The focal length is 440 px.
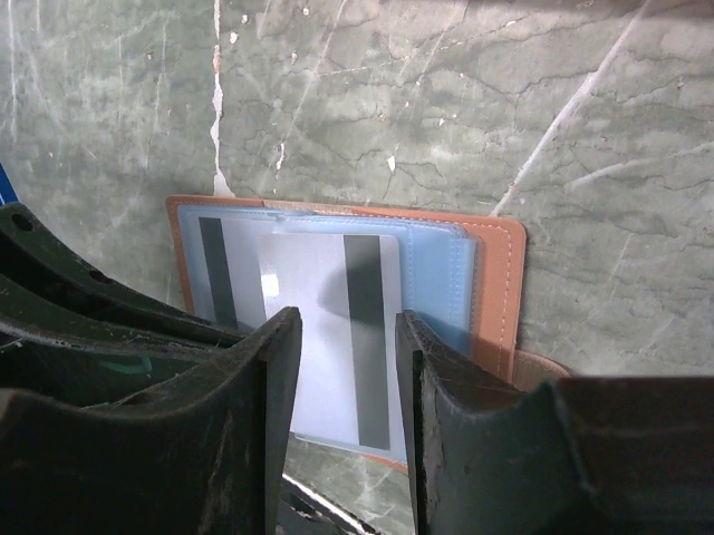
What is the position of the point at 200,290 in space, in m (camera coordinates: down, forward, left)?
(0.013, 0.212, 0.080)

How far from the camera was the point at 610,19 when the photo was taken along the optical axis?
0.335 feet

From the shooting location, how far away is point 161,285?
0.239 metres

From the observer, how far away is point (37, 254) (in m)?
0.155

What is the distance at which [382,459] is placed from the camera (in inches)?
7.23

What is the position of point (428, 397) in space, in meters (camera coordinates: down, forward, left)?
(0.022, 0.074, -0.011)

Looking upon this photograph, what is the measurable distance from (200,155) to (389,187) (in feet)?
0.314

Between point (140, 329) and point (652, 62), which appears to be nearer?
point (652, 62)

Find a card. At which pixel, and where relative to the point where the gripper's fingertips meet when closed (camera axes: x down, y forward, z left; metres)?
[324,368], offset (0.025, 0.028, 0.014)

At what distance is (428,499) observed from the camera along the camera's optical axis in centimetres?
7.5

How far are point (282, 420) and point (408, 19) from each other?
0.119 meters

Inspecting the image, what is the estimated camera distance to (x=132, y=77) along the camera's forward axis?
20.3 centimetres

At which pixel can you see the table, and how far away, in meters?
[446,112], 0.129 meters

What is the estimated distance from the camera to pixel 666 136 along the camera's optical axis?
10.2 centimetres

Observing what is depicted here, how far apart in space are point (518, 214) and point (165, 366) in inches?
5.02

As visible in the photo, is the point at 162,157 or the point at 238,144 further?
the point at 162,157

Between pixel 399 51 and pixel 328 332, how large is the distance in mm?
102

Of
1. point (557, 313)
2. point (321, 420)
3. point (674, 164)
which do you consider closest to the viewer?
point (674, 164)

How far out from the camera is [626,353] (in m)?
0.121
